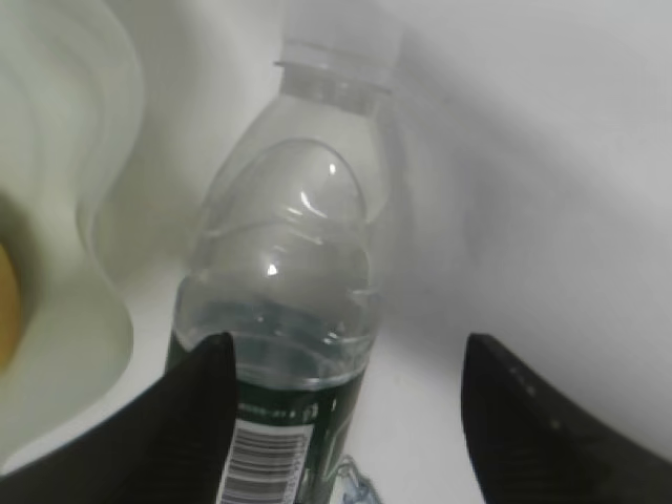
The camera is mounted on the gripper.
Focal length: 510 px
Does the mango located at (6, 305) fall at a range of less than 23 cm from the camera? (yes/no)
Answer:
Yes
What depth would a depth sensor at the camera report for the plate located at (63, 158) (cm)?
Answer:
17.5
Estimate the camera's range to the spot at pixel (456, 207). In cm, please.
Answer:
17.3
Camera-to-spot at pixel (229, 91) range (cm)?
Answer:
16.9
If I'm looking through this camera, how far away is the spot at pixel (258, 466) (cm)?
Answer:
13.6
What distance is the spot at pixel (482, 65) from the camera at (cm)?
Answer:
16.2
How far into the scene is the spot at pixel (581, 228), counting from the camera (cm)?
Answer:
17.2
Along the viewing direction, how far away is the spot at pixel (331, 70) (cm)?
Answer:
16.5
